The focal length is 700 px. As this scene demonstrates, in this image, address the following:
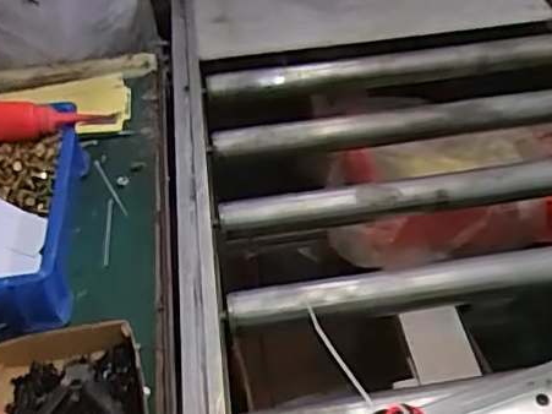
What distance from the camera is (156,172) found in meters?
0.874

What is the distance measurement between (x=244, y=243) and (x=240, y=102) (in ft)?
0.749

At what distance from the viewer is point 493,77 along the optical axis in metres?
1.140

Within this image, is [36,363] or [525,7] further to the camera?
[525,7]

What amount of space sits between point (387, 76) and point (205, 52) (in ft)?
0.953

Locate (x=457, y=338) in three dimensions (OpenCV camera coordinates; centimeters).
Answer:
(27.2, 19.8, 104.9)

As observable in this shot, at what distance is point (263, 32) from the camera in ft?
3.562

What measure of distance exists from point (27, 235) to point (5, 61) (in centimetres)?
43.4

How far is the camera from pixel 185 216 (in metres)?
0.857

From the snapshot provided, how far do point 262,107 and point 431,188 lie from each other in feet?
1.114

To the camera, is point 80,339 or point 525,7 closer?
point 80,339

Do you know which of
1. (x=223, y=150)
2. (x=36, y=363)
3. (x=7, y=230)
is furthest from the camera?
(x=223, y=150)

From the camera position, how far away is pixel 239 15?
1151 mm

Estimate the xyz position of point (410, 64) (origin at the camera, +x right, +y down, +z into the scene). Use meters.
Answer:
(0.210, -0.222, 1.089)

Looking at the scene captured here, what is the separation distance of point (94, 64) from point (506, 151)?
0.646m

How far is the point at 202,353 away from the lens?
0.710 metres

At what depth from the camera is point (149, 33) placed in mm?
1191

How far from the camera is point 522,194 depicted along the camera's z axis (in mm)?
899

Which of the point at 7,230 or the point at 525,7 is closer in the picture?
the point at 7,230

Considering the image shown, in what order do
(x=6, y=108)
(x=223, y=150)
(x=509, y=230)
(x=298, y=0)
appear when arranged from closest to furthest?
(x=6, y=108)
(x=223, y=150)
(x=509, y=230)
(x=298, y=0)

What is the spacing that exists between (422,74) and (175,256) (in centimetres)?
53.3

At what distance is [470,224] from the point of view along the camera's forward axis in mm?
1015

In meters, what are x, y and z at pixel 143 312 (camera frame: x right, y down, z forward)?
(-0.136, 0.109, 0.728)
